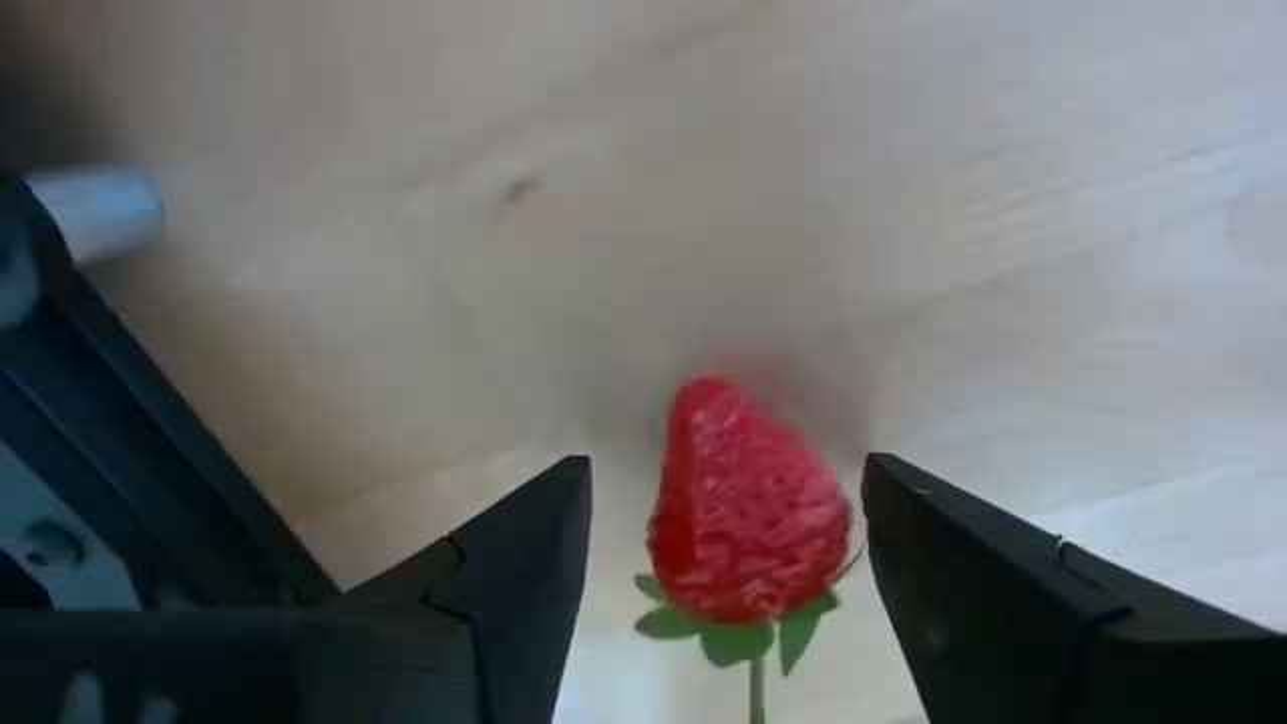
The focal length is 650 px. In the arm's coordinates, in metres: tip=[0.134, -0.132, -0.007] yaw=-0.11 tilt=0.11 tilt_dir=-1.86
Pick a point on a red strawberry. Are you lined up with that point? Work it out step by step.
Red strawberry: at (749, 525)
Spot straight below the gripper: (709, 481)
Gap right in the picture ≈ 0.004 m
Gap up in the picture ≈ 0.007 m, after correcting for the viewing angle (in raw pixels, the point is below the landing spot)
Picture right, in the arm's axes = (cos(yaw), sin(yaw)) = (cos(-0.11), sin(-0.11)) = (0.994, -0.110)
Picture up, in the arm's axes = (-sin(yaw), cos(yaw)) = (0.110, 0.994)
Move = gap right × picture right + gap up × picture up = 0.004 × (0.994, -0.110) + 0.007 × (0.110, 0.994) = (0.005, 0.007) m
Target = tip + move = (0.134, -0.132) + (0.005, 0.007) = (0.139, -0.125) m
Length of the move = √(0.005² + 0.007²) = 0.009 m
Lined up (within 0.02 m)? 0.009 < 0.02, so yes
